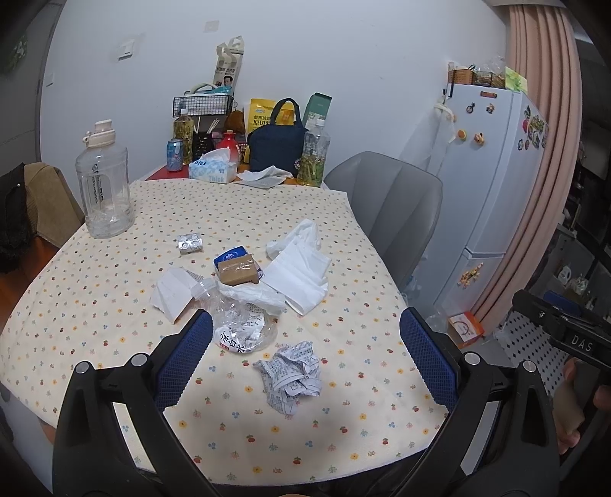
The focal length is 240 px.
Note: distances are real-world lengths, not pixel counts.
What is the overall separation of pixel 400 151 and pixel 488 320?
123.8cm

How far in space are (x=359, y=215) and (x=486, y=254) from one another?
0.79 metres

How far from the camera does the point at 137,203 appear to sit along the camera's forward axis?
486 millimetres

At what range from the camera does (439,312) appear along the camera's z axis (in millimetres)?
1021

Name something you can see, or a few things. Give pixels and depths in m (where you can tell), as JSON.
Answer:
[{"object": "crushed clear plastic bottle", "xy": [239, 325]}, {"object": "tissue box", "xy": [212, 168], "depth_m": 0.638}, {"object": "large clear jug", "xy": [102, 183]}, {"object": "taped brown box", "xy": [239, 272], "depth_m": 0.278}, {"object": "foil blister pack", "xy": [189, 243], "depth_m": 0.357}, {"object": "folded white paper", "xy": [174, 292], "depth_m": 0.249}]

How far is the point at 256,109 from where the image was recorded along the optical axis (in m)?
0.84

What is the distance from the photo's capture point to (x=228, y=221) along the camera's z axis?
0.48 metres

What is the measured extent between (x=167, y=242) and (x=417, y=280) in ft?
4.44

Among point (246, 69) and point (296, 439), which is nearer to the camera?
point (296, 439)

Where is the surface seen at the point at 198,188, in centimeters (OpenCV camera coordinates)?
(-30.9, -16.3, 61.3)

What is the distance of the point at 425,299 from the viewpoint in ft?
4.10

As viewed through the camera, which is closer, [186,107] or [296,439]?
[296,439]

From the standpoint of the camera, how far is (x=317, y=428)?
0.17 m

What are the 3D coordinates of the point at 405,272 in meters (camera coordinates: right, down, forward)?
(0.318, 0.086, 0.694)

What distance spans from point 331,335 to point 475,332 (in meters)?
1.41

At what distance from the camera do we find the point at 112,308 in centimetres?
22.9

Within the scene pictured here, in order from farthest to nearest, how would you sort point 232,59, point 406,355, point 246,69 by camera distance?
point 246,69
point 232,59
point 406,355

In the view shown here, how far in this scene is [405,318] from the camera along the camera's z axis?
4.08 inches
